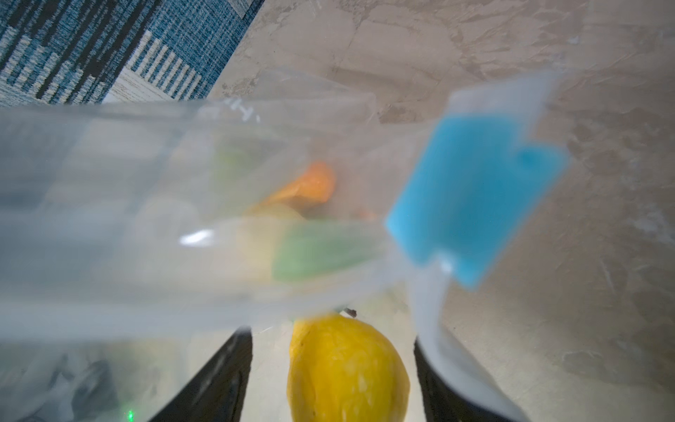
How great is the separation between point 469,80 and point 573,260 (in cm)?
16.2

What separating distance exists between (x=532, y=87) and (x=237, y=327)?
35.6cm

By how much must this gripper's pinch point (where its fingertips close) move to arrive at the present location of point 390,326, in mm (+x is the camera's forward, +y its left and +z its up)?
(102, -48, -41)

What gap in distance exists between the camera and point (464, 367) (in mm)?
163

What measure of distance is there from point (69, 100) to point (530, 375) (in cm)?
64.5

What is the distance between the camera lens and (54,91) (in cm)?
36.2

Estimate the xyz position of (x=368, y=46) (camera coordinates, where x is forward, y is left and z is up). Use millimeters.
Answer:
(293, -44, 187)

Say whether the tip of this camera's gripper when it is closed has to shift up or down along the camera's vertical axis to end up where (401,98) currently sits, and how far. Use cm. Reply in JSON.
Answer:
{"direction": "up", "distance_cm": 15.8}

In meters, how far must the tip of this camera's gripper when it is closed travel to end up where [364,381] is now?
0.018

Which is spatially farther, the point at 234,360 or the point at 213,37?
the point at 213,37

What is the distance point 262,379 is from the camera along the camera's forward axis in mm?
236

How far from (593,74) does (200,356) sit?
450mm

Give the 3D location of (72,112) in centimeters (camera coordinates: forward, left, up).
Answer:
(38.6, 42.5, 14.5)

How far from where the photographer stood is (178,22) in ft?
1.402

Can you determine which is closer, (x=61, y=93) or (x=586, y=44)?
(x=586, y=44)

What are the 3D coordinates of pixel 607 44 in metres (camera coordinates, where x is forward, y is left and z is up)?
(0.181, -0.209, 0.117)

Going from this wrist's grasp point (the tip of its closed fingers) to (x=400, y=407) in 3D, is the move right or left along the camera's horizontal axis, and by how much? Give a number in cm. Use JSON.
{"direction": "right", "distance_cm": 2.6}

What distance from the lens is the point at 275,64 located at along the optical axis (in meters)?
0.374

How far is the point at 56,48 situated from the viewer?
0.346 meters

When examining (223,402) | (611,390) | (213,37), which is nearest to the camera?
(223,402)

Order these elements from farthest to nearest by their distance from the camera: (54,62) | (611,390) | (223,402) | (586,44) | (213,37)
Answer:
(213,37) → (54,62) → (586,44) → (611,390) → (223,402)

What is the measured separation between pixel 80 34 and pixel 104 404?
507 mm

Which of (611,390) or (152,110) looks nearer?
(611,390)

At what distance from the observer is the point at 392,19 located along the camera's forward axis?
28.8cm

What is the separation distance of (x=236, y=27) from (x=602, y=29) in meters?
0.564

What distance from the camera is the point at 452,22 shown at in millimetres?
249

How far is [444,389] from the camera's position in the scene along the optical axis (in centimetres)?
7.1
